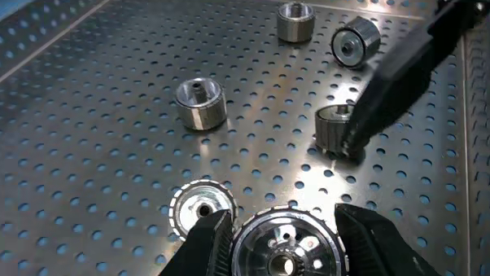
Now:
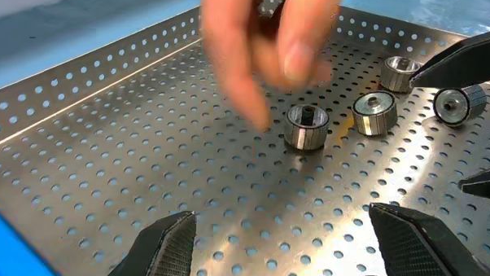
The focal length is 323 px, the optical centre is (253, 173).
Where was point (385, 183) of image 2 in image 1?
[294, 147]
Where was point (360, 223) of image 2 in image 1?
[274, 197]
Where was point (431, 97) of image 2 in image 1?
[330, 41]
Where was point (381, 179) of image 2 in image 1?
[290, 144]
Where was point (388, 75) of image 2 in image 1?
[284, 25]
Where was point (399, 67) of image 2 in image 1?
[292, 14]
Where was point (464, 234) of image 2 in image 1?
[377, 183]
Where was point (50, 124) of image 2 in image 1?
out of view
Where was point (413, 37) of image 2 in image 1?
out of view
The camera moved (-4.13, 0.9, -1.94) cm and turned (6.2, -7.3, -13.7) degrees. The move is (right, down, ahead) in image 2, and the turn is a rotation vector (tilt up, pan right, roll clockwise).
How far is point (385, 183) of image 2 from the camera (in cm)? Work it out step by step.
Match in image 1: (294, 147)
Lens distortion: small
With the camera's turn undone = (294, 147) rotated by (-6.2, 7.3, 13.7) degrees = (337, 197)
Parallax in x = 337 - 385 = -48 px
Pixels from centre = 337 - 253 = 84 px
Depth = (focal length * move right - pixels from centre * move ahead) / parallax = (323 * (-4.13) - 84 * (-1.94)) / (-48) = (-1333.99 - (-162.96)) / (-48) = -1171.03 / (-48) = 24.4 cm
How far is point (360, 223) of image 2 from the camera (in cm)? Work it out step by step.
Match in image 1: (274, 197)
Lens distortion: small
With the camera's turn undone = (274, 197) rotated by (-6.2, 7.3, 13.7) degrees = (305, 242)
Parallax in x = 305 - 360 = -55 px
Pixels from centre = 305 - 253 = 52 px
Depth = (focal length * move right - pixels from centre * move ahead) / parallax = (323 * (-4.13) - 52 * (-1.94)) / (-55) = (-1333.99 - (-100.88)) / (-55) = -1233.11 / (-55) = 22.4 cm
